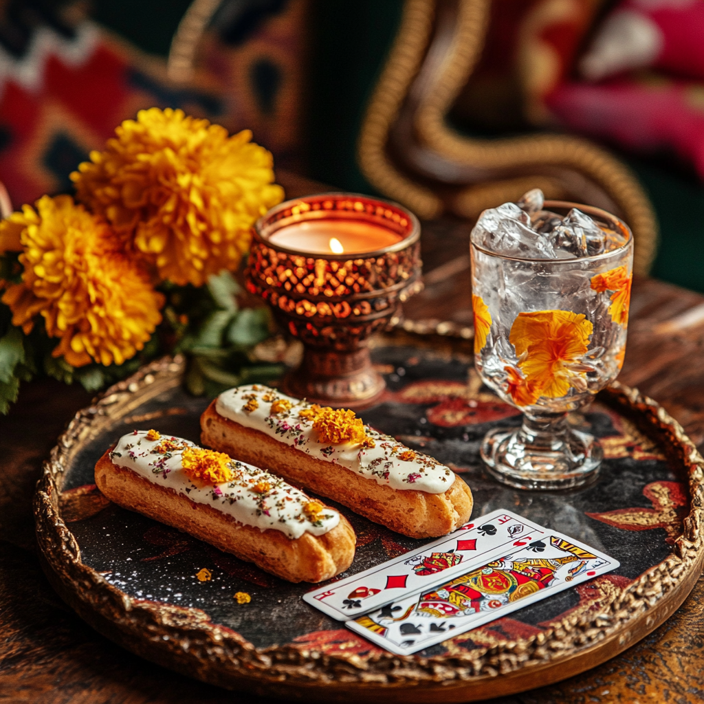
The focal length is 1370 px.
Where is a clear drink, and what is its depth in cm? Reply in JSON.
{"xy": [549, 331], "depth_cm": 55.7}
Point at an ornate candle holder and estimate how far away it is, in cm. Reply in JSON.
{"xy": [334, 288], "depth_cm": 61.0}
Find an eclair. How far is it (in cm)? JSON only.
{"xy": [338, 460], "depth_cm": 55.3}
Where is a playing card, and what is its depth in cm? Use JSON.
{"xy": [482, 594], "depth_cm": 51.1}
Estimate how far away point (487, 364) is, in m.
0.58
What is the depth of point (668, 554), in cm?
53.4
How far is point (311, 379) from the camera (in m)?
0.65
